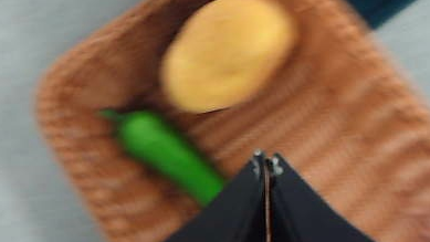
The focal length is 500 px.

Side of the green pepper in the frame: left.
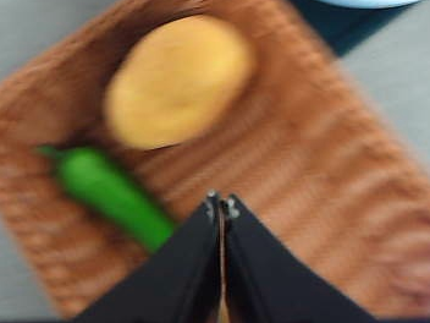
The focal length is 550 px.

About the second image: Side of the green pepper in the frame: left.
